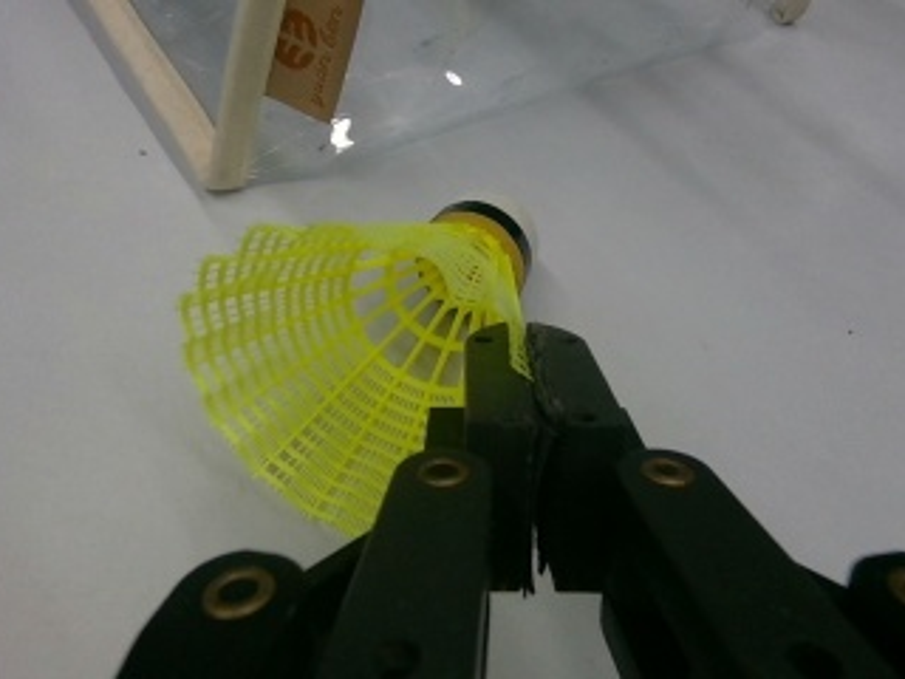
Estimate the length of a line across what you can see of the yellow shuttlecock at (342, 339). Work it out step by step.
Physical size ≈ 6.2 cm
Opposite edges: (232, 445), (478, 208)
Apparent size = sqrt((478 - 232)^2 + (445 - 208)^2) = 342 px
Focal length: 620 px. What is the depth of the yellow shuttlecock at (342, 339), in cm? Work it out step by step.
Distance from the camera = focal length * physical size / apparent size = 620 * 6.2 / 342 = 11.2 cm
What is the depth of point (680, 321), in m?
0.161
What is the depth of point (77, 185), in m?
0.159
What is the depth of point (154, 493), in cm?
12.0
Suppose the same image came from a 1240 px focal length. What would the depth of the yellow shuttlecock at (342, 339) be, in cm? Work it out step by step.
Distance from the camera = focal length * physical size / apparent size = 1240 * 6.2 / 342 = 22.5 cm
